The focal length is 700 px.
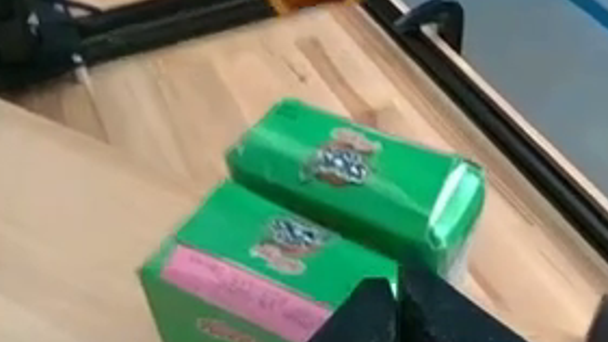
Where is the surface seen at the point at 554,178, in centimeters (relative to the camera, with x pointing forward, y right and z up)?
(56.6, 20.5, -0.6)

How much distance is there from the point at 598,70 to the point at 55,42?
6.060 ft

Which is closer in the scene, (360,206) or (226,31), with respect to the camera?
(360,206)

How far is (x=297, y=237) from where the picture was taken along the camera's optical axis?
0.628 ft

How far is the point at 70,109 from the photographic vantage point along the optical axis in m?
0.684

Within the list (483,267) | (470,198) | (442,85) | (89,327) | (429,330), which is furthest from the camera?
(442,85)

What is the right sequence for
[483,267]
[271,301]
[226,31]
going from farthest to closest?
[226,31]
[483,267]
[271,301]

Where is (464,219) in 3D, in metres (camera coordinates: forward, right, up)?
(0.200, 0.046, -0.014)

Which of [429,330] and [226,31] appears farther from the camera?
[226,31]

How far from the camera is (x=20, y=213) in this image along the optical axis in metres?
0.383

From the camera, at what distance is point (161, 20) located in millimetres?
775

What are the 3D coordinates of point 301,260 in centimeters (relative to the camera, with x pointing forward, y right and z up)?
(18.6, 0.0, -2.4)

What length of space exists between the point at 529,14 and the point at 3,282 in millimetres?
2308

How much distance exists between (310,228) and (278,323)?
0.094 feet

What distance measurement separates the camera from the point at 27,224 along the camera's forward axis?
0.377 meters

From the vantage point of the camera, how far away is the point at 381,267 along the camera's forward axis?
182 millimetres

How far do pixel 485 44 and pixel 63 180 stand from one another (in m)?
2.044

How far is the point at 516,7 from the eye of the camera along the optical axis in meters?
2.419

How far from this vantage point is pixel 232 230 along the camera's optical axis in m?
0.196

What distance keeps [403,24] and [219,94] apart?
20.2 centimetres

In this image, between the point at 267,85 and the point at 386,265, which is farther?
the point at 267,85

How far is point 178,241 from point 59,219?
20.6cm

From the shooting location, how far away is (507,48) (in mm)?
2237
